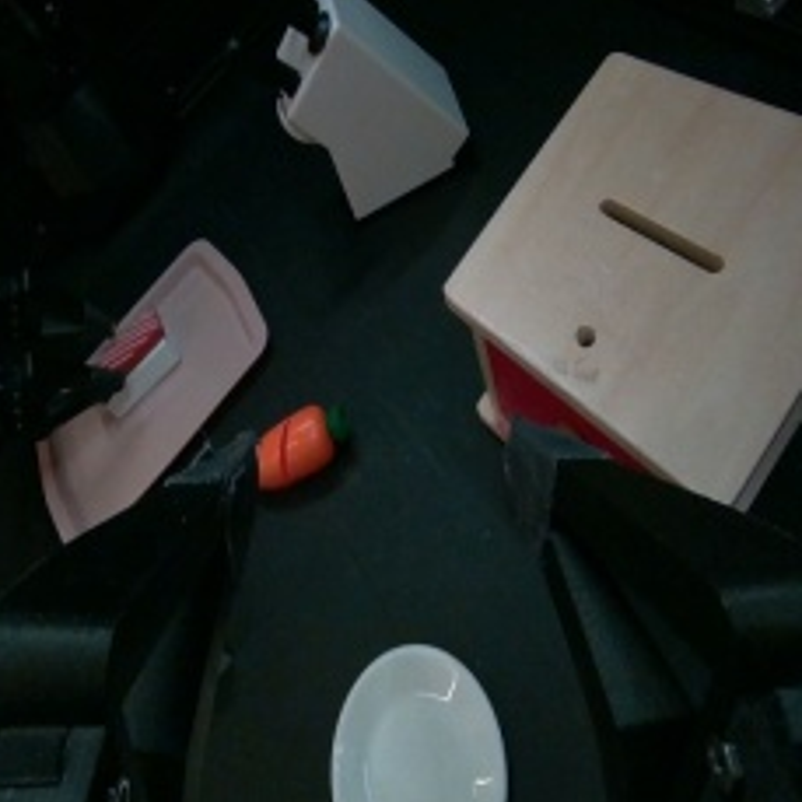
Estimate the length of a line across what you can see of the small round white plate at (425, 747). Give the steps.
True size ~ 9.5 cm
Edges: (334, 740), (502, 740)
Apparent size = 502 - 334 = 168 px
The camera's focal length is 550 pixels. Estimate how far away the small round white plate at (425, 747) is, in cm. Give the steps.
Distance = focal length * true size / apparent size = 550 * 9.5 / 168 = 31.1 cm
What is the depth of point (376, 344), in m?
0.424
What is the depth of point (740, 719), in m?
0.071
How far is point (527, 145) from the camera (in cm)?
44.1
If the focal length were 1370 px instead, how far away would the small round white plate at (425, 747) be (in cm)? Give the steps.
Distance = focal length * true size / apparent size = 1370 * 9.5 / 168 = 77.5 cm
